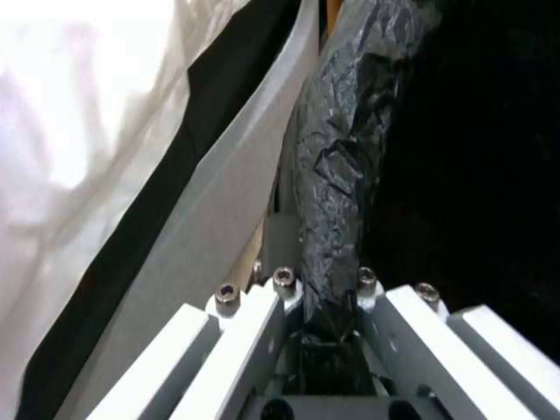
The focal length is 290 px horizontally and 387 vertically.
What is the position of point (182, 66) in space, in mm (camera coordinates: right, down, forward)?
(-118, -130, 345)

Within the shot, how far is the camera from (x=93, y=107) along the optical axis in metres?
0.241

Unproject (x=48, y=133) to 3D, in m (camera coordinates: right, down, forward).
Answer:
(-0.173, -0.042, 0.211)

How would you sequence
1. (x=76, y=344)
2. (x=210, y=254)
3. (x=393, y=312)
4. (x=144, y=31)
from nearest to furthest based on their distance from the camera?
1. (x=393, y=312)
2. (x=144, y=31)
3. (x=76, y=344)
4. (x=210, y=254)

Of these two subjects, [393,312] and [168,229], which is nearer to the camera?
[393,312]

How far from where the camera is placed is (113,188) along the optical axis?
28.8 cm

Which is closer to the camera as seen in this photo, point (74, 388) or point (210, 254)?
point (74, 388)

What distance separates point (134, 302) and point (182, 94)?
22.9 cm

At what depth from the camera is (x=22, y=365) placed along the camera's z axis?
0.230 meters

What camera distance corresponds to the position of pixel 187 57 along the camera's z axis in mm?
390

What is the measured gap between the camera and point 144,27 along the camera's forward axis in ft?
0.907

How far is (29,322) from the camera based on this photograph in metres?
0.228

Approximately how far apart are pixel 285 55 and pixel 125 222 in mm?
495

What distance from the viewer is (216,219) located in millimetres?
526

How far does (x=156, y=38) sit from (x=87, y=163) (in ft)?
0.390

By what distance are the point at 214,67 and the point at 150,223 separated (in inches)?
9.22

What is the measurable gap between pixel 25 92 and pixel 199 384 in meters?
0.222

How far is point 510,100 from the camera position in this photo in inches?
6.62

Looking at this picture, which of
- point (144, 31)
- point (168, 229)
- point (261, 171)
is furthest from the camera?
point (261, 171)

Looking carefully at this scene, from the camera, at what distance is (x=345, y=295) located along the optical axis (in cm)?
9.1

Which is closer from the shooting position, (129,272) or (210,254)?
(129,272)

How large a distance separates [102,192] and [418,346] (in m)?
0.293

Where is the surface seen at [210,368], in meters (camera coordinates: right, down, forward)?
(-0.017, 0.028, 0.068)
